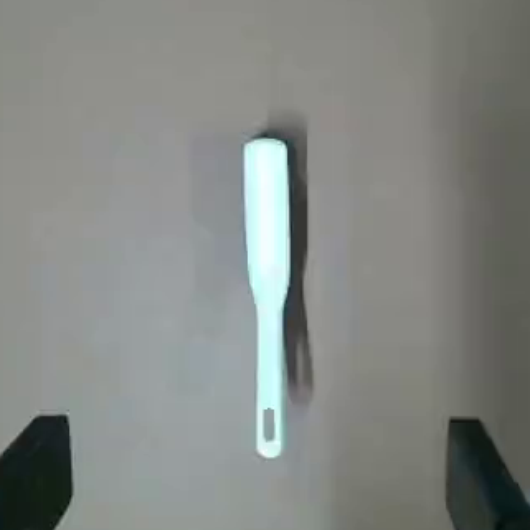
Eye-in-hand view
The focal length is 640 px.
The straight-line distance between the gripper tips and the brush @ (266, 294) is 41.0 cm.
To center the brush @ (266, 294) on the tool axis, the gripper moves 2.5 cm to the left and 6.6 cm down.
